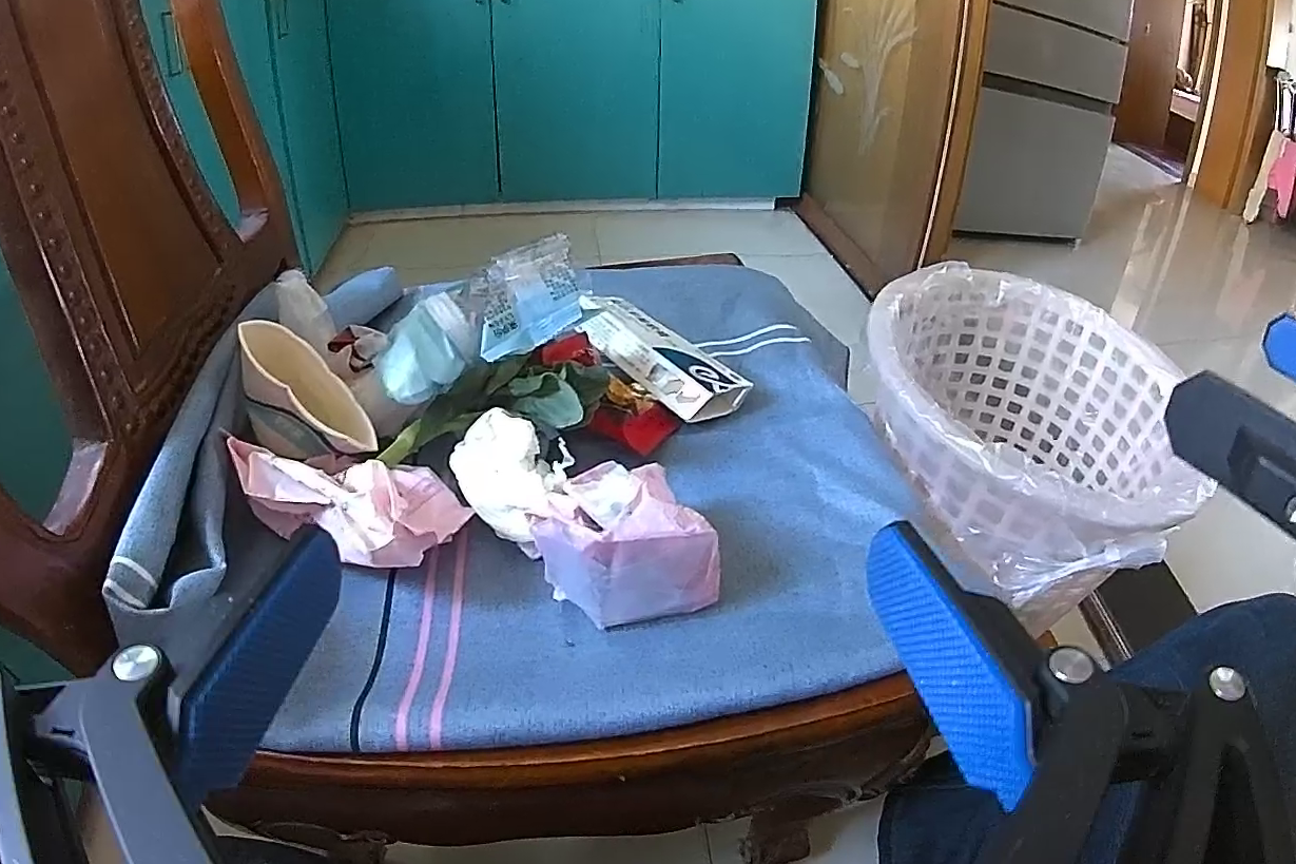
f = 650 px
Along the viewing direction, how far away is the crumpled pink bag at [629, 563], in mm? 255 millimetres or so.
Depth of the white tissue wad at [507, 469] from the viewer, in mm? 307 millimetres.
Would a 70 millimetres slot accommodate the white tissue wad at [507, 469] widthwise? Answer yes or no. yes
What's the camera depth reading for the blue cloth at [765, 533], in mm? It's 316 millimetres away.
Which is further into the scene, the white-and-blue box at [674, 369] or the tipped paper cup at [301, 390]? Probably the white-and-blue box.
what is distance of the red wrapper at [629, 427] to the camera
Report lengths in mm. It's 358 millimetres away.
the depth at the pale blue mask at [428, 354], in mm? It's 317 millimetres away.
Find the distance between the red wrapper at [629, 427] and the pale blue mask at [428, 354]. Report lengths in mm. Around 117 millimetres, point to point.
